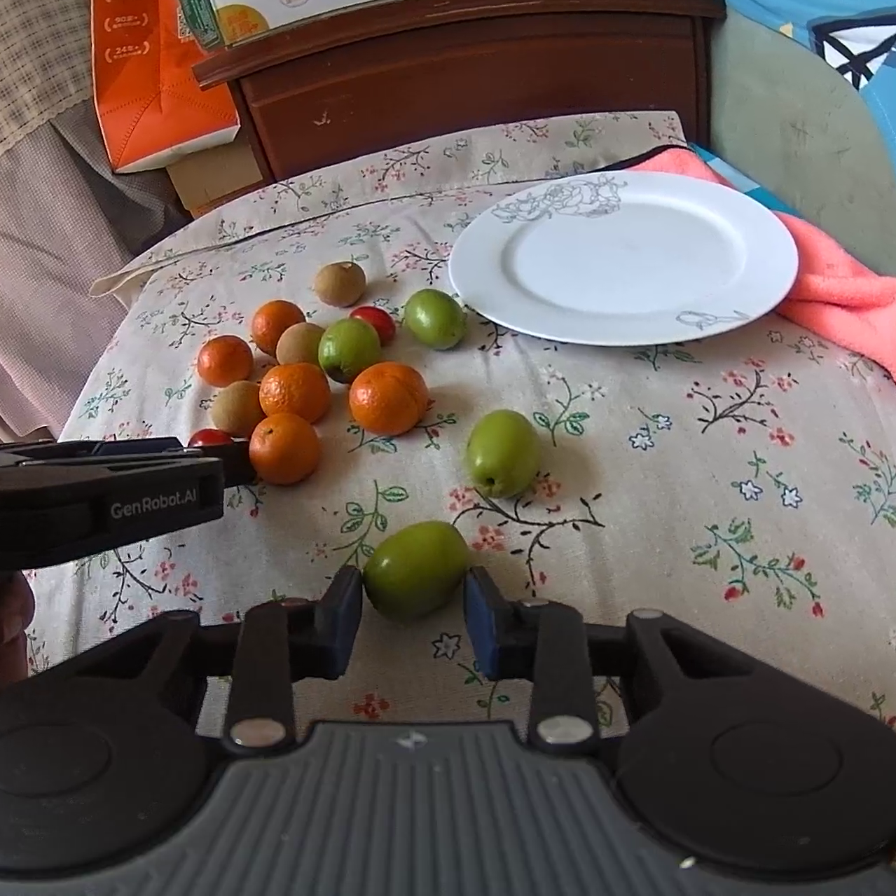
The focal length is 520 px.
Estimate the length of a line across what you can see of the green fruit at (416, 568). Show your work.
True size ≈ 2.6 cm
Endpoints: (398, 531), (437, 610)
Apparent size = √((437 − 398)² + (610 − 531)²) = 88 px
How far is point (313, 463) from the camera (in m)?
0.214
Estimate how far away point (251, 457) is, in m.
0.212
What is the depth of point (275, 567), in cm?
19.4
